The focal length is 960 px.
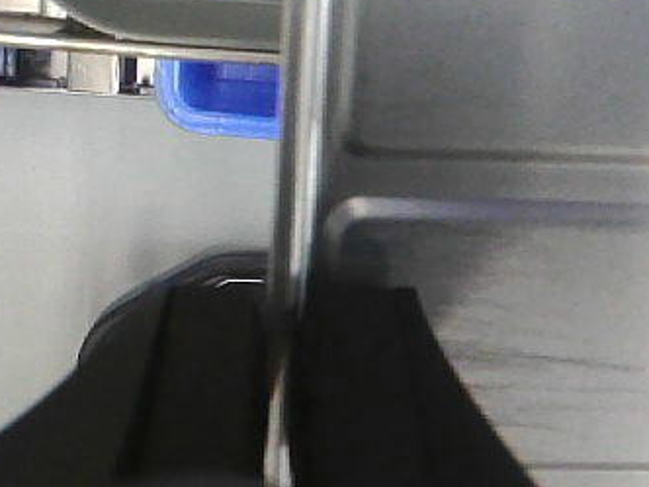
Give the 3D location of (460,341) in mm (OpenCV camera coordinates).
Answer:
(19, 14, 143)

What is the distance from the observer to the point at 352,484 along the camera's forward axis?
0.08 metres

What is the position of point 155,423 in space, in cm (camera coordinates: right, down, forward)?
(-1.5, 1.6, 8.8)

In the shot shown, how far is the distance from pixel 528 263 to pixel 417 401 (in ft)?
0.18

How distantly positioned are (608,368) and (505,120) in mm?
42

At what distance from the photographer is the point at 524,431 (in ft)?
0.49

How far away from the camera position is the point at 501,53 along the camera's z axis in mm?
131

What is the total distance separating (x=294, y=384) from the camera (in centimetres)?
10.0

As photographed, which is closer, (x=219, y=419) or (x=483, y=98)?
(x=219, y=419)

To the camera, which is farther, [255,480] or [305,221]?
[305,221]

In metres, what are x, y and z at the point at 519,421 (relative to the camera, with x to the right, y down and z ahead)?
(0.029, 0.026, 0.150)

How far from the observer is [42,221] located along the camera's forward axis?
3.245ft

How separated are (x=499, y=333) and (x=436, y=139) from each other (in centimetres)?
3.1

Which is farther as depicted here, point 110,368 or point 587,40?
point 587,40

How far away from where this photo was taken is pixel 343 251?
13.5 centimetres

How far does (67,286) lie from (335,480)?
0.99 meters

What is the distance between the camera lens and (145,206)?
3.370ft

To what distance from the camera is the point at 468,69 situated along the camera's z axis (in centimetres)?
13.1

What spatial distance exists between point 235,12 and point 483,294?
0.11 metres

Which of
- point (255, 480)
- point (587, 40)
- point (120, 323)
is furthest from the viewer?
point (587, 40)

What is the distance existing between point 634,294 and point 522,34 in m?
0.04

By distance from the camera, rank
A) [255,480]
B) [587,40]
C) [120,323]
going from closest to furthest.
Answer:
[255,480], [120,323], [587,40]

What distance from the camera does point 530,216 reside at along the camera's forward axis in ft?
0.46
